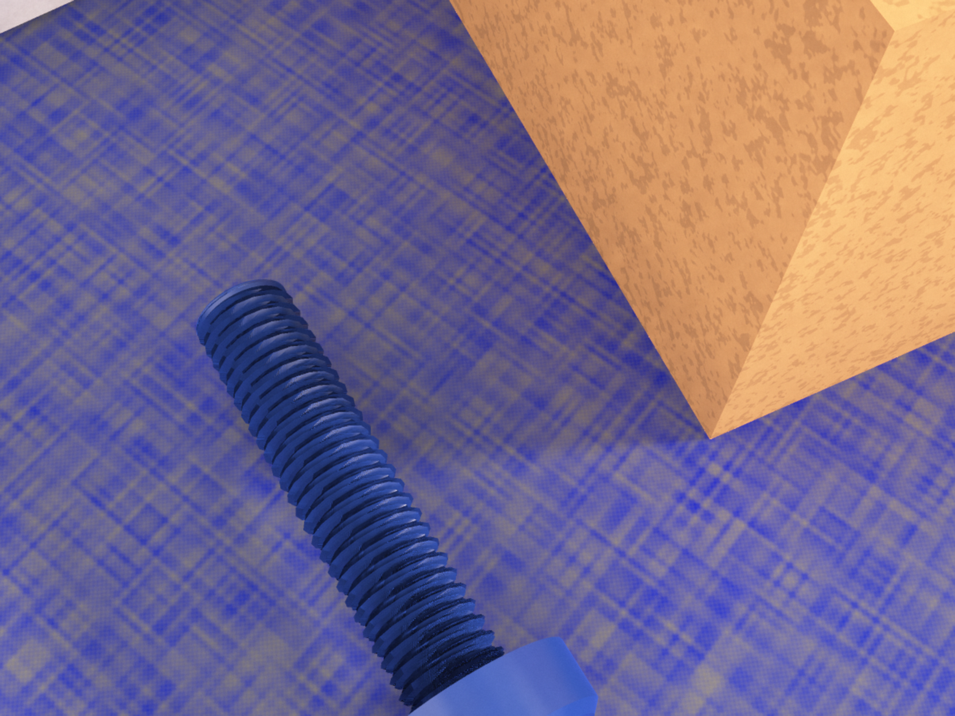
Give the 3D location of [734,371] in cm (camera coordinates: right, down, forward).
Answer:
(4.7, 0.3, 22.3)

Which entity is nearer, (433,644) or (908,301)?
(433,644)

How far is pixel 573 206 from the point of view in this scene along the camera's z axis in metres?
0.272

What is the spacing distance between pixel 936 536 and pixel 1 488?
7.26 inches

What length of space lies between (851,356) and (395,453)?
0.093 m

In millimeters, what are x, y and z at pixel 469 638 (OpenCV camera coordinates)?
(-1, 47, 203)

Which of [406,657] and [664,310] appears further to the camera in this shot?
[664,310]

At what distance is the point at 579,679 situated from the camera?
19.7 cm

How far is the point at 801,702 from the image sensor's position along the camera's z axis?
224 millimetres

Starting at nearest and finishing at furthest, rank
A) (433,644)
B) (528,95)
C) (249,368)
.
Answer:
(433,644)
(249,368)
(528,95)

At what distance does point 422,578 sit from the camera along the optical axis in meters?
0.207

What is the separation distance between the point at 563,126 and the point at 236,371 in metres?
0.087

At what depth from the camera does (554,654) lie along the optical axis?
196 millimetres

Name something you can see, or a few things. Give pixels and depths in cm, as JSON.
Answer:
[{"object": "bolt", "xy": [373, 523], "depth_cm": 21.1}]

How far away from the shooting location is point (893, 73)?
14.9cm

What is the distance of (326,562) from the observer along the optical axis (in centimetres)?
21.7

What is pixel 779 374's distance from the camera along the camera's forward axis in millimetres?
231

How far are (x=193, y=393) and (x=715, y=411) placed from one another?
0.348 ft
